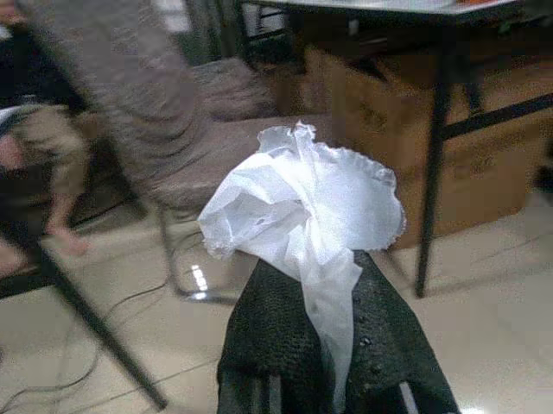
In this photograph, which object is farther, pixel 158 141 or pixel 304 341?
pixel 158 141

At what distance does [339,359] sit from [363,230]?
0.03 metres

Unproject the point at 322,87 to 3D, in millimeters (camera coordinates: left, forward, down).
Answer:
(-148, 1242, -413)

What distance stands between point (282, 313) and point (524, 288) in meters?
1.06

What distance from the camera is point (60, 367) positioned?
888 millimetres

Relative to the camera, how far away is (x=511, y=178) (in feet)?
3.31

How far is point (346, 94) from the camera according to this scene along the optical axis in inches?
42.17

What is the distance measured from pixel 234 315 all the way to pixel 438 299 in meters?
0.97

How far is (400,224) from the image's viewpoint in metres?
0.08

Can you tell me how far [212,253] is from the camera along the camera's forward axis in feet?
0.27

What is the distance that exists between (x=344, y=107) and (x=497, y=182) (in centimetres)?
49.1

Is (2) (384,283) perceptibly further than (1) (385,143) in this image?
No

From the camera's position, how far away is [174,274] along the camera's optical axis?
1014 millimetres

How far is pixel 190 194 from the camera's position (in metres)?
0.78

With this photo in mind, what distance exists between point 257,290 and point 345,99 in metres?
1.09

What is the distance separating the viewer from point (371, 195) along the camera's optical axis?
0.08 meters

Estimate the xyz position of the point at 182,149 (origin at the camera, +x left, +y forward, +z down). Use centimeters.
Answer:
(24.0, 86.7, -13.6)

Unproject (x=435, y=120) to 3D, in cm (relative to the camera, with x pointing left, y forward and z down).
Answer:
(-30.1, 68.9, -16.5)

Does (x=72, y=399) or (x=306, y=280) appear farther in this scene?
(x=72, y=399)

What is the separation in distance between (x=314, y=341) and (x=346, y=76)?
1.06 metres

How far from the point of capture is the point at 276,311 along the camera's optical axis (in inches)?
2.49
